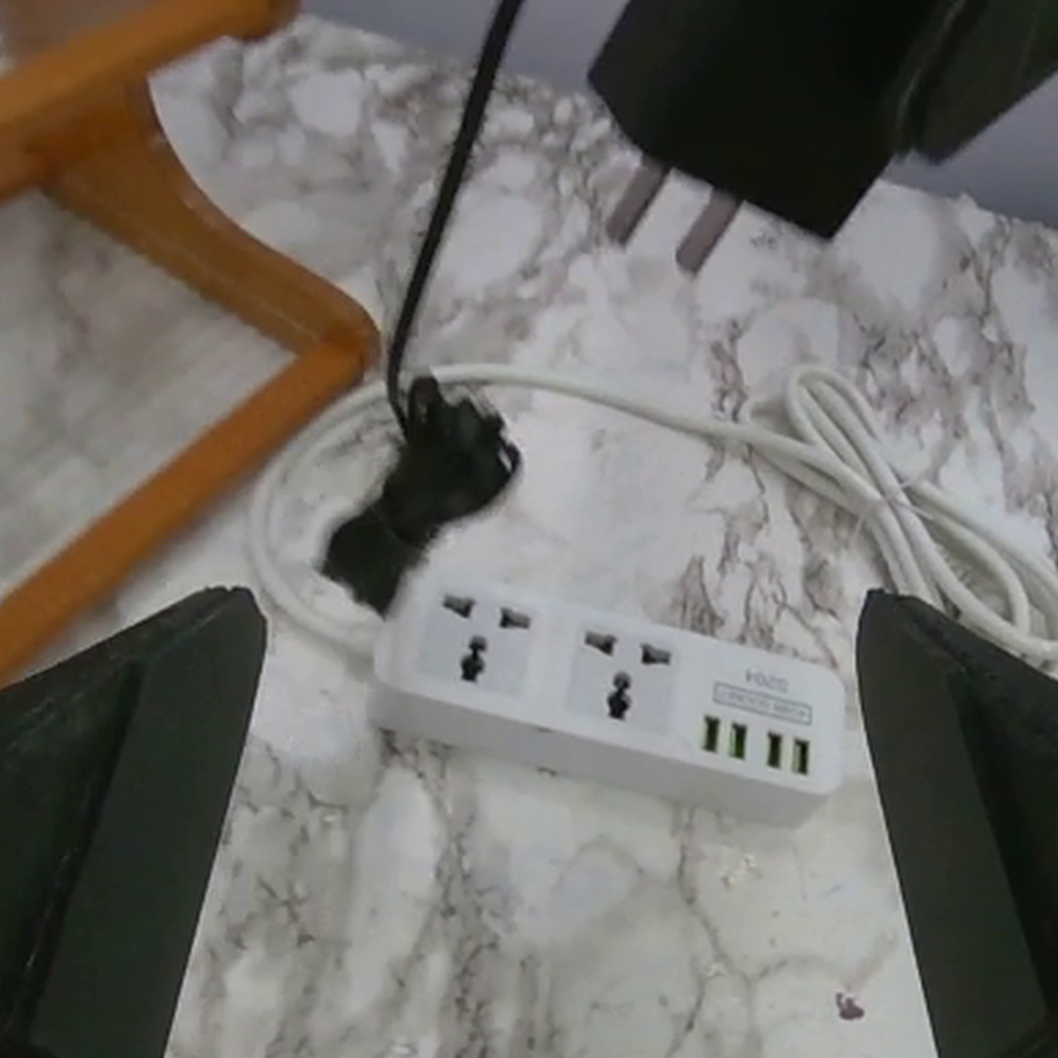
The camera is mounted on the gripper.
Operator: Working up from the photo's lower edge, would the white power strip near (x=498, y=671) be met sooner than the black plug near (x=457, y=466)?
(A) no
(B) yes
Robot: B
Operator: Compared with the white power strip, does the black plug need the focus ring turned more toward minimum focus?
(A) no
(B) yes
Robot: B
